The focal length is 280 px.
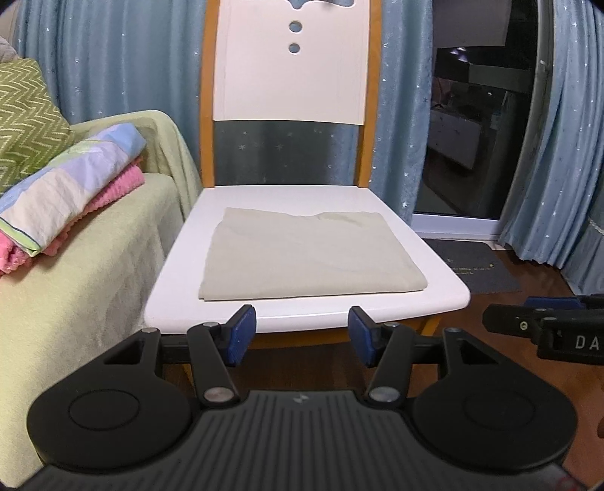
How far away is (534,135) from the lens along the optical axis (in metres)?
0.954

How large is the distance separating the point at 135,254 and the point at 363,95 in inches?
21.68

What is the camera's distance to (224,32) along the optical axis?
16.19 inches

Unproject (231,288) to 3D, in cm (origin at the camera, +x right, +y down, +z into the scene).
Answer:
(-7.6, 4.0, 28.9)

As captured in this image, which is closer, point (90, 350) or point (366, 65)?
point (90, 350)

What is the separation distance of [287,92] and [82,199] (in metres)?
0.434

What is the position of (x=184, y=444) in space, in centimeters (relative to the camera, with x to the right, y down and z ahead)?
(-2.4, 3.8, 4.2)

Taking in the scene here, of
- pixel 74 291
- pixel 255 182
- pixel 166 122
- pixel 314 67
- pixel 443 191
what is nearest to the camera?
pixel 74 291

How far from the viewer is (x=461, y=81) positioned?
3.287 ft

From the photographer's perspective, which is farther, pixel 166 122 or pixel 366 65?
pixel 166 122

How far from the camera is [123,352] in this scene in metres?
0.075

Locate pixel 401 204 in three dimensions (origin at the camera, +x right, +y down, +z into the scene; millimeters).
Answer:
(341, -162, 949)

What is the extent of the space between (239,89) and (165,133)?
0.264 meters

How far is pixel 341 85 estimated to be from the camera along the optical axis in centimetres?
50.8

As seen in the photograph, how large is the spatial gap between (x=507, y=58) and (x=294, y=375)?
1623 millimetres

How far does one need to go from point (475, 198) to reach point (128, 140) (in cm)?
154.2

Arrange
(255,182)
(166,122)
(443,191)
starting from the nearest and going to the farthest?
(166,122)
(255,182)
(443,191)

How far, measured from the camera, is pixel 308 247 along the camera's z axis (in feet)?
1.175

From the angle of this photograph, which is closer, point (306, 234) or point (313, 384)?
point (306, 234)

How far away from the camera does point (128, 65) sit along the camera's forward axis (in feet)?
2.048

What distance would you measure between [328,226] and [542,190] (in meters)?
1.269

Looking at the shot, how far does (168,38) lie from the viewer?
1.993ft

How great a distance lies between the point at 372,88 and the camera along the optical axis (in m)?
0.513
